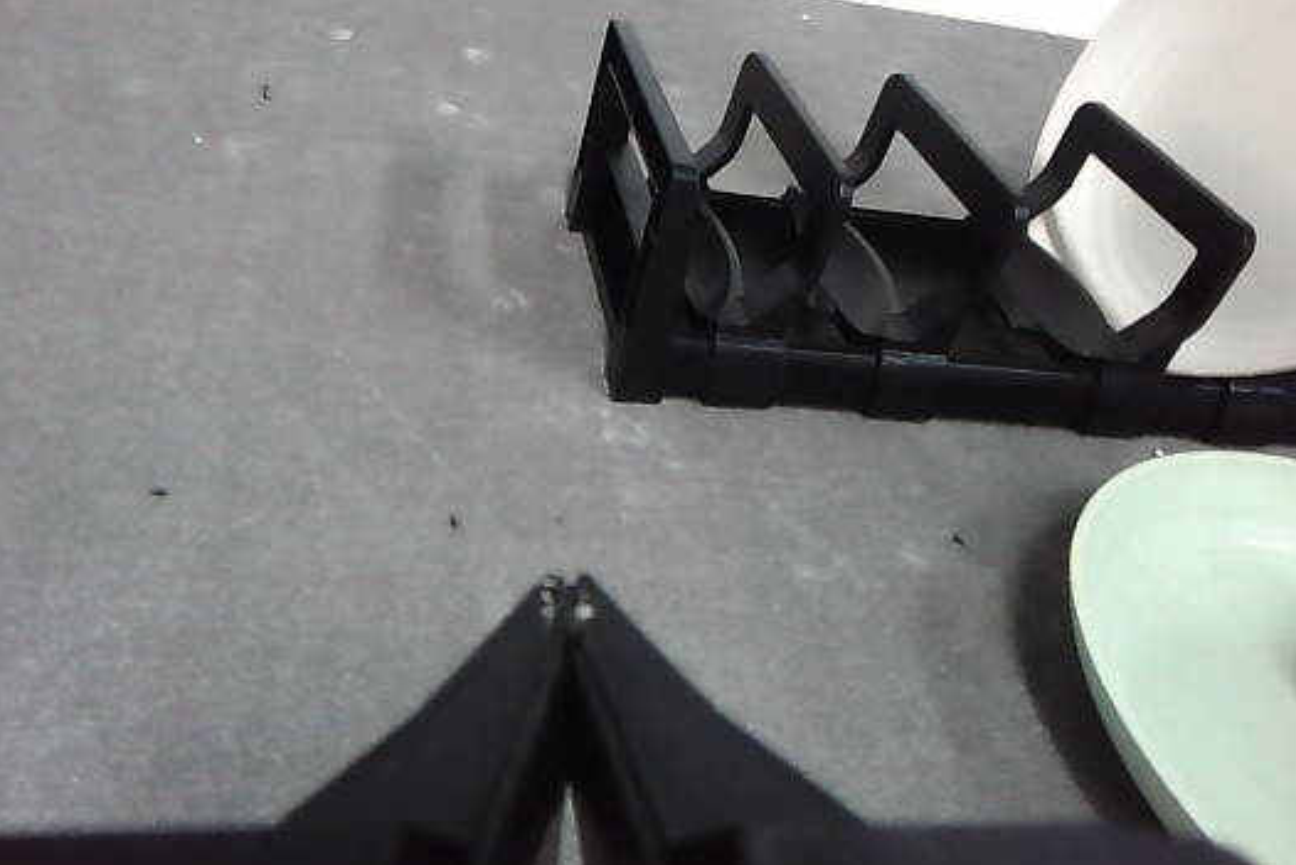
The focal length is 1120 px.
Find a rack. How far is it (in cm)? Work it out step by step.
Location: (811, 299)
Opposite edges: (567, 207), (1248, 256)
Span in the image = √((1248 − 567)² + (256 − 207)²) = 683 px
Physical span ≈ 22.4 cm
Depth = focal length × physical span / span in the image = 1120 × 22.4 / 683 = 36.7 cm
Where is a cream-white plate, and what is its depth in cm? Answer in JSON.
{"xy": [1201, 548], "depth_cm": 32.3}
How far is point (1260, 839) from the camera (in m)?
0.25
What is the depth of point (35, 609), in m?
0.24
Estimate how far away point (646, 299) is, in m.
0.33
